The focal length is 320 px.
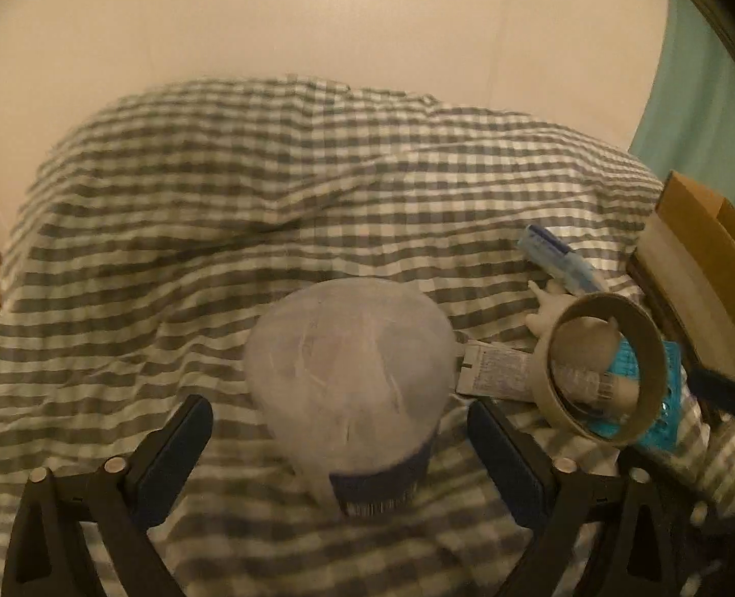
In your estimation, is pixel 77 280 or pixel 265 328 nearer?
pixel 265 328

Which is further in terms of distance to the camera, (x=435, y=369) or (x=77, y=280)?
(x=77, y=280)

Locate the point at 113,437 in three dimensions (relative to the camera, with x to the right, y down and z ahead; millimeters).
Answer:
(-130, 72, 111)

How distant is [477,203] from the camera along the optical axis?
0.235 meters

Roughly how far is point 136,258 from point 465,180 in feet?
0.835

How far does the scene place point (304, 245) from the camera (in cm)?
20.5

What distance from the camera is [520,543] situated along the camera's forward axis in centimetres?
7.9

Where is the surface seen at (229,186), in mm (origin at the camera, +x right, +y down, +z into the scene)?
(-97, -81, 199)

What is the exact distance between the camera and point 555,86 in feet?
0.926

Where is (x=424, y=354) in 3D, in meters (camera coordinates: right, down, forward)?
(0.016, 0.015, 0.086)

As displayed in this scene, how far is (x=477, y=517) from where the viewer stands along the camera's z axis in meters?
0.092

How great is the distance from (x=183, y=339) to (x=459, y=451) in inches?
6.29

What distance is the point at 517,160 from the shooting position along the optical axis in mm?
254

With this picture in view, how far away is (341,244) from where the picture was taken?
0.212 meters

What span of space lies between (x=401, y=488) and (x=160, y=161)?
0.250 metres

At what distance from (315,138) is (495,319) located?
19.6 centimetres

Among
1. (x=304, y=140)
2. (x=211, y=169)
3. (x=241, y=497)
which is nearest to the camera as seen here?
(x=241, y=497)

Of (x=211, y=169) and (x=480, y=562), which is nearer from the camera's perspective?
(x=480, y=562)

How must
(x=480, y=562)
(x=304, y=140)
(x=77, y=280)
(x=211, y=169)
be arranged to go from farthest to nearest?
(x=304, y=140) > (x=211, y=169) > (x=77, y=280) > (x=480, y=562)

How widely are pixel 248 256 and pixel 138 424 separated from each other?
0.120 m

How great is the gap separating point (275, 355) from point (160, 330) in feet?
0.412

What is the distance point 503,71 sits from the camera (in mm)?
271

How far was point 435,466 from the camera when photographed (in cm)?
12.2
